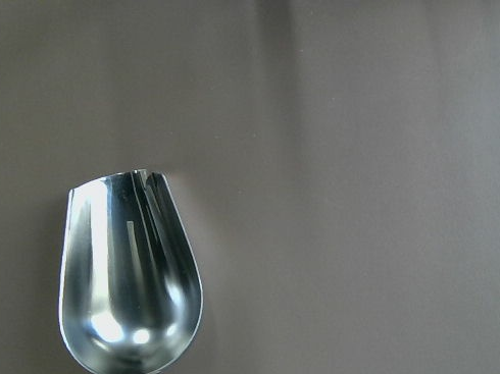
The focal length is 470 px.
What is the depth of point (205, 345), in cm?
34.6
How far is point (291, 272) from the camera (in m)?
0.34
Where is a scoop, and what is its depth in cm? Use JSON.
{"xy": [131, 296], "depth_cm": 31.9}
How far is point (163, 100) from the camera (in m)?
0.35
